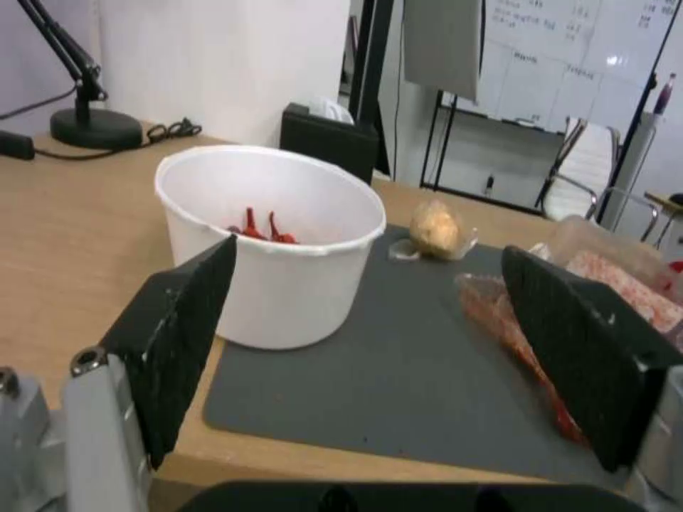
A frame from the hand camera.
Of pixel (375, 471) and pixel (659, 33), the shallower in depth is pixel (375, 471).
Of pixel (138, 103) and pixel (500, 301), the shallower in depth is pixel (500, 301).
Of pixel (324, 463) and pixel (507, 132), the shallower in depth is pixel (324, 463).
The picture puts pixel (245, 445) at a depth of 9.8 in.
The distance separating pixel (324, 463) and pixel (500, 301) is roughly 11.0 in.
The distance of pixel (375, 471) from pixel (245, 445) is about 3.8 in.
